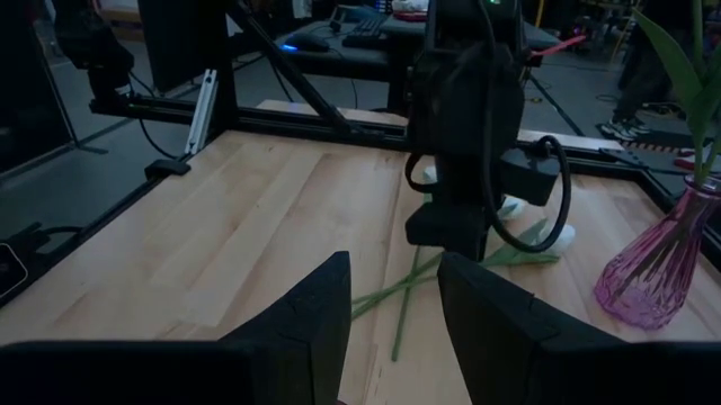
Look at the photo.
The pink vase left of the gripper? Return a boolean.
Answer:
False
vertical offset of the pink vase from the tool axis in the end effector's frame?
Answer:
A correction of 5.0 in down.
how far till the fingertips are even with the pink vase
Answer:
7.5 in forward.
